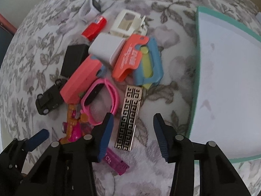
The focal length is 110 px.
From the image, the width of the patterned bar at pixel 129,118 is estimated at 1.9 centimetres.
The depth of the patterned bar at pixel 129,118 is 13.0 centimetres.
